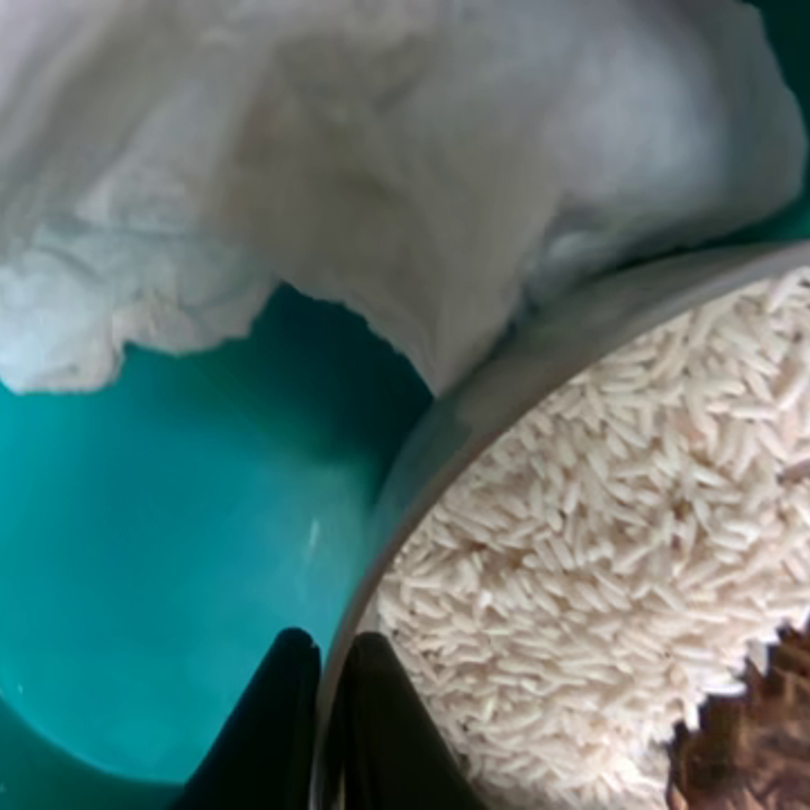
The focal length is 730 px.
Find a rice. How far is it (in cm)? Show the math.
Pixel: (646, 536)
Edge pixels: (537, 407), (800, 626)
Apparent span = sqrt((800 - 537)**2 + (626 - 407)**2) = 342 px
Real span ~ 4.3 cm
Distance = focal length * real span / apparent span = 730 * 4.3 / 342 = 9.2 cm
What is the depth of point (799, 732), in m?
0.09
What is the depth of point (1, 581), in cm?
13.3
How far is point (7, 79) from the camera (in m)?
0.07
